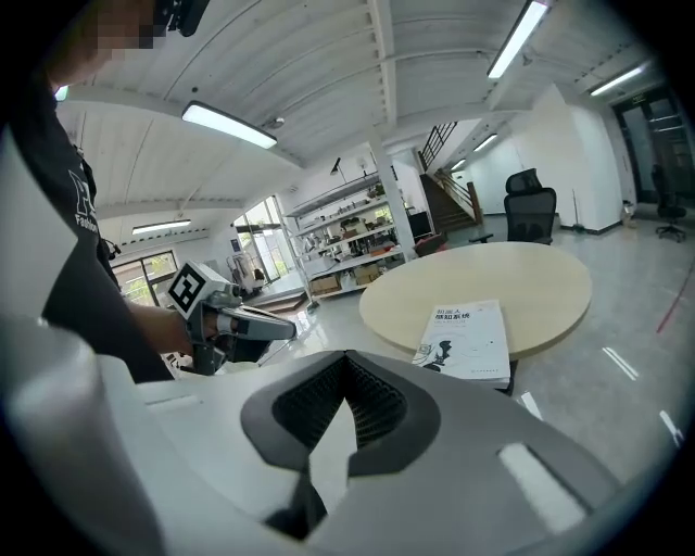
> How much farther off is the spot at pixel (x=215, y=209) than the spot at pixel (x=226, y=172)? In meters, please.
Depth difference is 0.7m.
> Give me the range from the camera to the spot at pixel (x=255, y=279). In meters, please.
The camera is 5.4m from the spot at pixel (x=255, y=279).
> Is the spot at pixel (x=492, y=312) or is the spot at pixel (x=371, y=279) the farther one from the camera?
The spot at pixel (x=371, y=279).
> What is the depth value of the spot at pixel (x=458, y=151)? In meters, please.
Approximately 3.9m.
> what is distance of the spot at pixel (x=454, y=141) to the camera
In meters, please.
Somewhere near 3.5m.
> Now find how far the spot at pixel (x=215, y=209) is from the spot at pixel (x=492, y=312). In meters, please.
Close to 4.4m.
